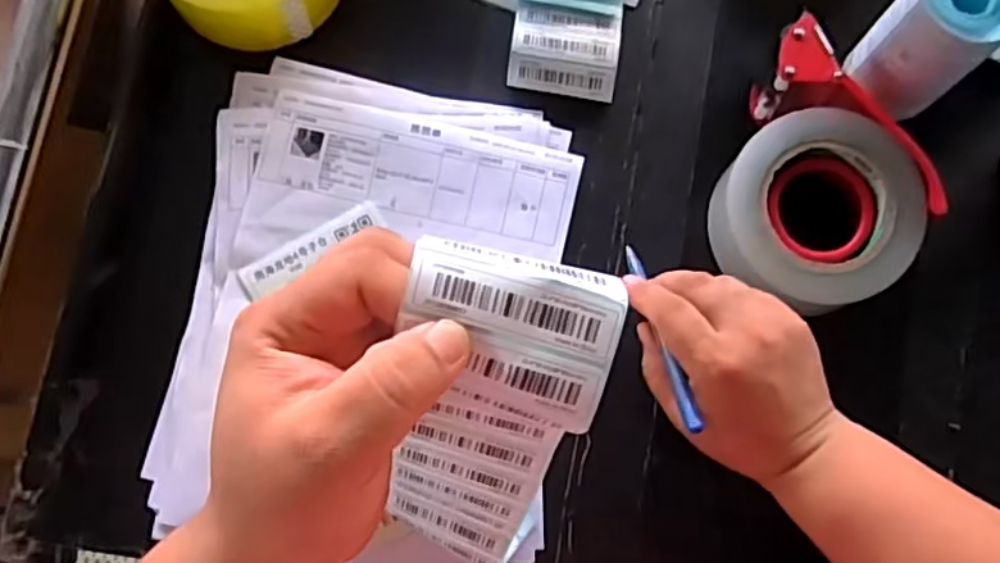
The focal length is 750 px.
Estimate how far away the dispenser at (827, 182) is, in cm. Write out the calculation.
Edges: (835, 56), (718, 269)
Actual span across the line of sight ~ 15.8 cm
Apparent span = sqrt((835 - 718)**2 + (269 - 56)**2) = 243 px
Depth = focal length * actual span / apparent span = 750 * 15.8 / 243 = 48.8 cm
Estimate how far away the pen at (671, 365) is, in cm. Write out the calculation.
Edges: (626, 245), (697, 433)
Actual span across the line of sight ~ 11.5 cm
Apparent span = sqrt((697 - 626)**2 + (433 - 245)**2) = 201 px
Depth = focal length * actual span / apparent span = 750 * 11.5 / 201 = 42.9 cm
